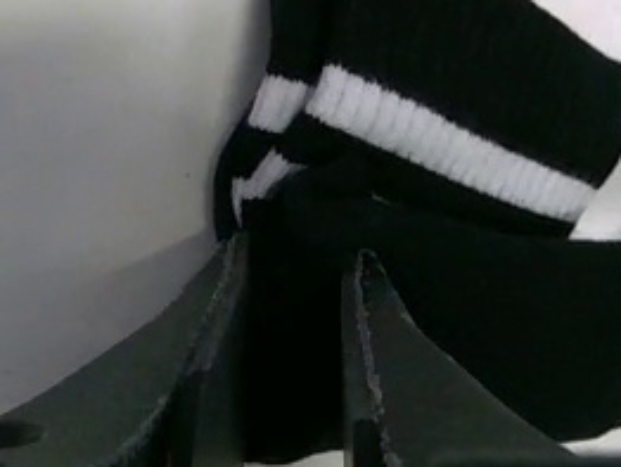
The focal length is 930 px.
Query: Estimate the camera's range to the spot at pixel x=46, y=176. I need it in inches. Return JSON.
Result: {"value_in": 5.7}
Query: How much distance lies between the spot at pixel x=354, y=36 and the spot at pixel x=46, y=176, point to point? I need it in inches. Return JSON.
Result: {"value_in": 2.1}
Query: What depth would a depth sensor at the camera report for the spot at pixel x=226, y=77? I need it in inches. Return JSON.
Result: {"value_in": 6.3}
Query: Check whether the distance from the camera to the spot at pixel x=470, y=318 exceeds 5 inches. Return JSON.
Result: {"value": true}
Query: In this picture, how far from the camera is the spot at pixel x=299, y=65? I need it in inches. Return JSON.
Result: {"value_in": 5.9}
